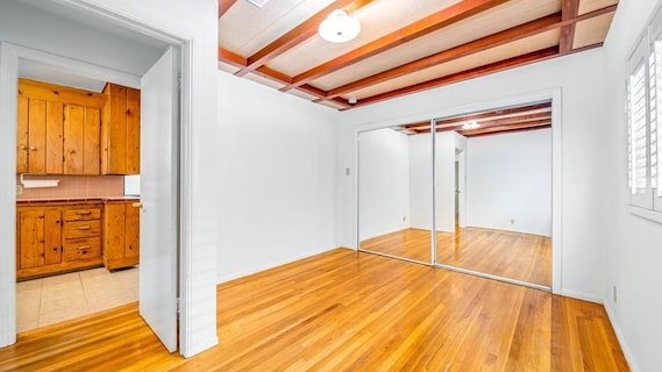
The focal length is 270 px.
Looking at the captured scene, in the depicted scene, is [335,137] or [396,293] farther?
[335,137]

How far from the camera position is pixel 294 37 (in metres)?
2.47

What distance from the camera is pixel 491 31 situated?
8.36 feet

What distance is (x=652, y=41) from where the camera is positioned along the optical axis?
142cm

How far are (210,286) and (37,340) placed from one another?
1360 millimetres

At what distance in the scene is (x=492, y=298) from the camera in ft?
8.91

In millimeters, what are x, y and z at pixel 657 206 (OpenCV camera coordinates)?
(1615, 103, 1354)

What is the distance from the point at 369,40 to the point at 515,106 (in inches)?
73.7

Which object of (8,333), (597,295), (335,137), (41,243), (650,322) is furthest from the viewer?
(335,137)

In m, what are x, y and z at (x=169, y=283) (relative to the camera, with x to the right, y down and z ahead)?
(-1.15, 0.69, 1.83)

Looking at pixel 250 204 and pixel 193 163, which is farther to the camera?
pixel 250 204

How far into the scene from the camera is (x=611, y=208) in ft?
7.72

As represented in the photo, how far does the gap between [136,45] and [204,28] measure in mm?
734

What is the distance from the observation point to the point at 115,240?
349 centimetres

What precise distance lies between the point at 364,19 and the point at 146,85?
1929mm

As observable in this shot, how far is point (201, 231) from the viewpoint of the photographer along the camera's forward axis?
183cm

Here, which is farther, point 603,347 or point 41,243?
point 41,243

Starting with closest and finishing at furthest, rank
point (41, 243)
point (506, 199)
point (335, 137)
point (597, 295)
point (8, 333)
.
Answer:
point (8, 333) → point (597, 295) → point (41, 243) → point (335, 137) → point (506, 199)

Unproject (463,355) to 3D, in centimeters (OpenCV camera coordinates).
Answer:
(90, 116, 181)

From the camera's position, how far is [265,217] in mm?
3671

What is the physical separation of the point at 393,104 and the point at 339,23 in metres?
2.31

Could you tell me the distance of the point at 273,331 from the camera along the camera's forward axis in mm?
2059

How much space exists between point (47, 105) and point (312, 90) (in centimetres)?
364
